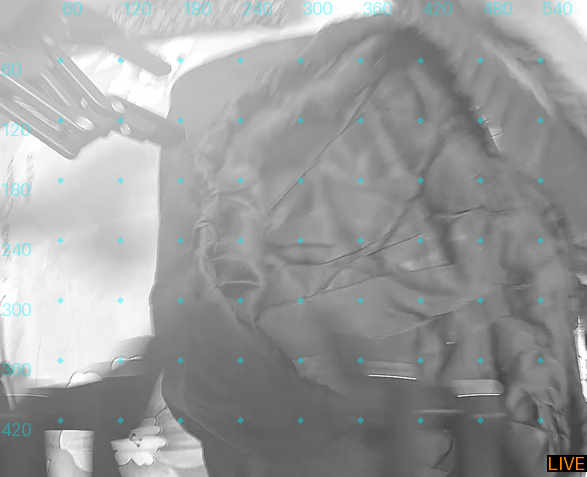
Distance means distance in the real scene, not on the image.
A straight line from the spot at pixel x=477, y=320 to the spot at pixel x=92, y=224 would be 39 cm long.
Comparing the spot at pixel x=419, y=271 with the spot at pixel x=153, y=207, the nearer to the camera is the spot at pixel x=419, y=271.
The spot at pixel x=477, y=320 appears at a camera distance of 24 cm.
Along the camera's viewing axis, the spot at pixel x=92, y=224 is 27 cm out.
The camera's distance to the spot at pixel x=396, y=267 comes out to 25 cm.
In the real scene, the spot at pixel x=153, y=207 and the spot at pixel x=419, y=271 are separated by 26 cm, point to point.
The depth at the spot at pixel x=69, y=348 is 23 cm.
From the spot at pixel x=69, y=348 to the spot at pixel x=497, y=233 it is 42 cm.
